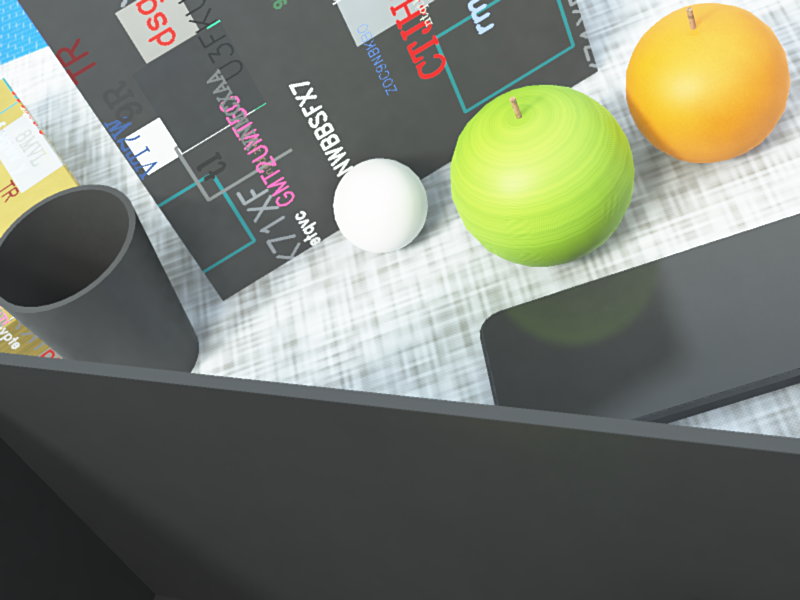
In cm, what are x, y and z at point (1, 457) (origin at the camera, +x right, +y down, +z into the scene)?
(-13.8, 5.4, 48.7)

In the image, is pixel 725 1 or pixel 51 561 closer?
pixel 51 561

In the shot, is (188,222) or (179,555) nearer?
(179,555)

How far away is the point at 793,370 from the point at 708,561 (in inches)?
6.57

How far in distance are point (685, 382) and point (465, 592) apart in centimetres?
13.8

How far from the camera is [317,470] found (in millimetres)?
421

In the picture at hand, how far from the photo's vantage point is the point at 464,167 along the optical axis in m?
0.582

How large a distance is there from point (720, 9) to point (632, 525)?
0.936ft

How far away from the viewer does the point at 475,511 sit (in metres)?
0.408

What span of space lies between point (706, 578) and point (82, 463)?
21.3 cm

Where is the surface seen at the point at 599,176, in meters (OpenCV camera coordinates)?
(0.080, -0.050, 0.567)

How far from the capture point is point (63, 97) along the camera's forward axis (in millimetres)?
820

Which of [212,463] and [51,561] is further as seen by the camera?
[51,561]

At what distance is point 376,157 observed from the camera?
65.5cm

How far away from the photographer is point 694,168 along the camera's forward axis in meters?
0.622

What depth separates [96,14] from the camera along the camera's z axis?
1.808 ft

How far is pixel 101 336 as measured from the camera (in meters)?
0.597
